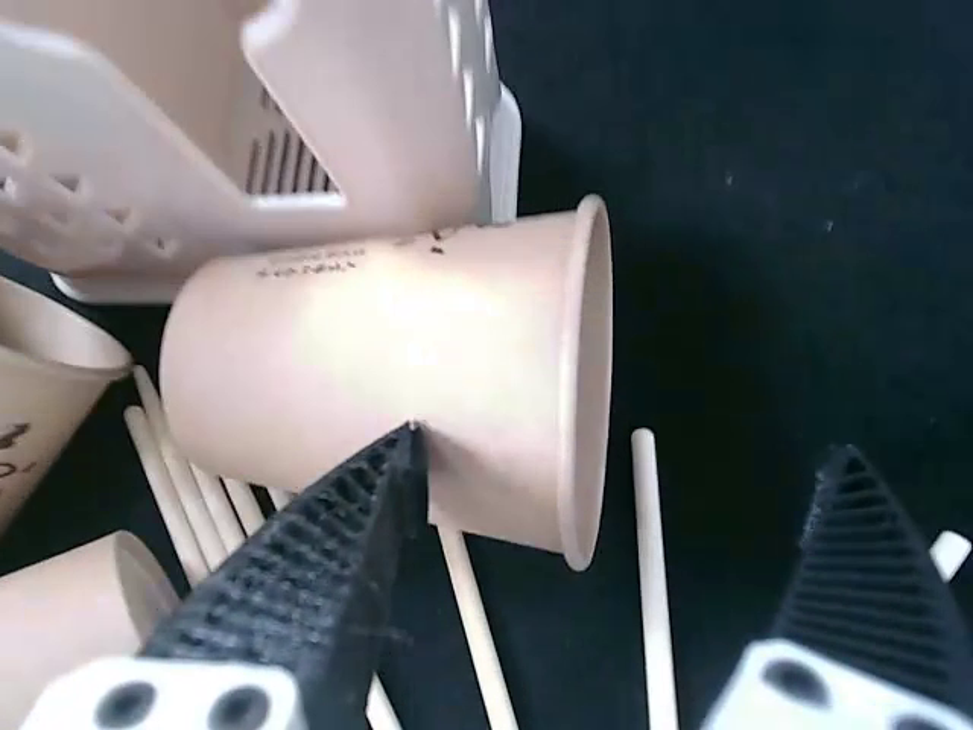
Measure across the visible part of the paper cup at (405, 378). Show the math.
True size ≈ 10.4 cm
Edge pixels: (161, 373), (608, 383)
Apparent size = √((608 - 161)² + (383 - 373)²) = 447 px
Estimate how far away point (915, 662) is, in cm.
7.7
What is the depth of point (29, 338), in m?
0.18
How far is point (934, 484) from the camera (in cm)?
15.7
